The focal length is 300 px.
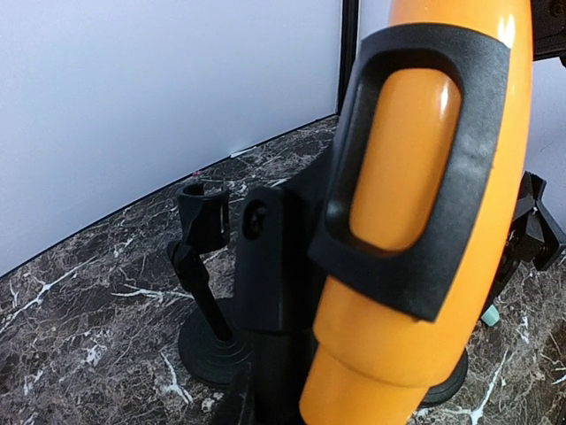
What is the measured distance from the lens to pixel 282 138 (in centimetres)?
66.6

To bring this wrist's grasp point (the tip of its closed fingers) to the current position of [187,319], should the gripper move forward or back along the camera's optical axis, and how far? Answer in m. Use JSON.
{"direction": "forward", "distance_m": 0.235}

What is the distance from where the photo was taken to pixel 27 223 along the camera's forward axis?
40.6 centimetres

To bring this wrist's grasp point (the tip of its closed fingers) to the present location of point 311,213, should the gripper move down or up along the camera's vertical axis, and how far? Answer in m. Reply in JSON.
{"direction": "up", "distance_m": 0.054}

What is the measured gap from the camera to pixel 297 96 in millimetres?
686

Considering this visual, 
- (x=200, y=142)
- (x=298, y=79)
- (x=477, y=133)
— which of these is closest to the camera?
(x=477, y=133)

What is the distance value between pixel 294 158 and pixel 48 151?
0.46m

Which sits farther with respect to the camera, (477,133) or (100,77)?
(100,77)

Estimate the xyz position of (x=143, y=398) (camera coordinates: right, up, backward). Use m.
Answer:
(-0.143, -0.200, -0.266)

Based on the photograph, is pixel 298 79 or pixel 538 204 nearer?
pixel 538 204

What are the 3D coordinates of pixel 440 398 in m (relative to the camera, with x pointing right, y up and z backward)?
(0.170, -0.190, -0.241)

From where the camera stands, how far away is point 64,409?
0.791 ft

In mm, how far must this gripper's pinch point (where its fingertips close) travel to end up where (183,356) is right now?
249

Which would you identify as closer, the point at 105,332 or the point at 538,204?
the point at 538,204

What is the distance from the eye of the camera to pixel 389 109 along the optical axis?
4.8 centimetres

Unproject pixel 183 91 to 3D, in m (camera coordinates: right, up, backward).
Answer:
(-0.166, 0.220, -0.501)

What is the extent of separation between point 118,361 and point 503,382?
1.493 ft

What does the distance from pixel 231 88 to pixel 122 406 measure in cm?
55.8

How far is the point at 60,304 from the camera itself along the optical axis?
13.83 inches

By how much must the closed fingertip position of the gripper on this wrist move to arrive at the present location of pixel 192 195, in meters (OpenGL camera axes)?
(-0.064, 0.068, -0.126)

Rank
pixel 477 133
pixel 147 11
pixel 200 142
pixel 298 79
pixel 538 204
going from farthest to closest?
pixel 298 79 → pixel 200 142 → pixel 147 11 → pixel 538 204 → pixel 477 133

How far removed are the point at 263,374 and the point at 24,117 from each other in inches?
19.52

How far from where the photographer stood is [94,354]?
0.985ft

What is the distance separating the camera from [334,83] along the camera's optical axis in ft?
2.45

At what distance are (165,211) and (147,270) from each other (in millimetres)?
127

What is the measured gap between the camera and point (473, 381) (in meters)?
0.26

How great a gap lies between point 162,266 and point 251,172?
25.1 centimetres
